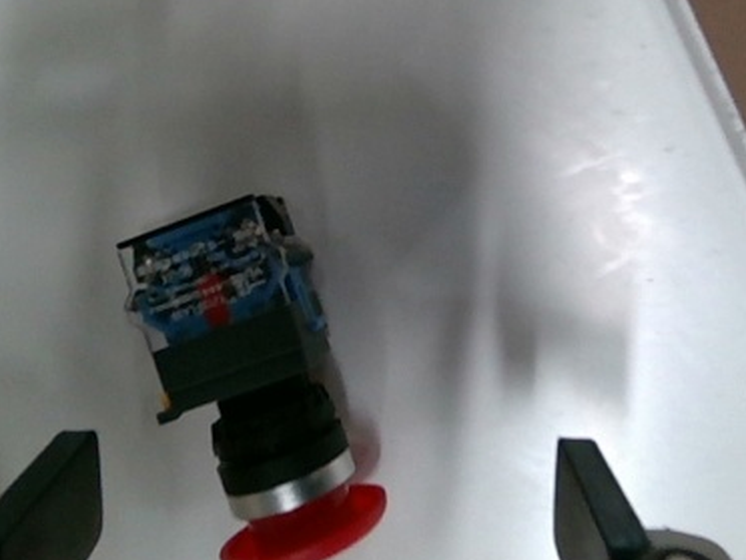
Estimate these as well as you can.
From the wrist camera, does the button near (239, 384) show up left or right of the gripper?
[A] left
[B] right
A

